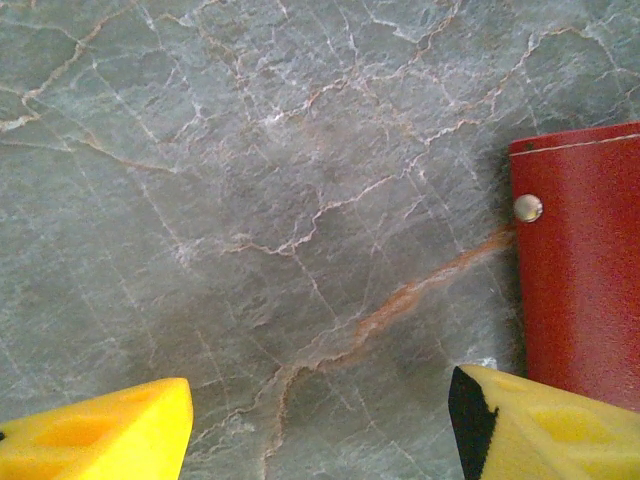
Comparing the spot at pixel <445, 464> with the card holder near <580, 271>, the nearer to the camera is the card holder near <580, 271>.
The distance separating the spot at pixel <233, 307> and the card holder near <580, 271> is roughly 8.3 cm.
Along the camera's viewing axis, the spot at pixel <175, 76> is 9.4 cm out.
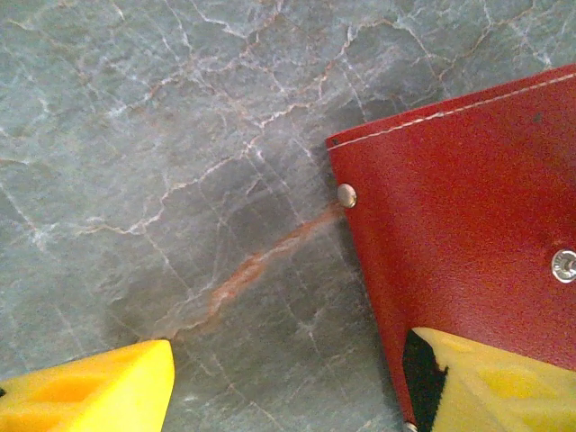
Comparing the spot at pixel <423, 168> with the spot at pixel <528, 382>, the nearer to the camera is the spot at pixel <528, 382>.
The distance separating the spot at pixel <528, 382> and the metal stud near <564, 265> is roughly 4.6 cm.
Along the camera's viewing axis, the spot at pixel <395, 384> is 10.9 cm out.
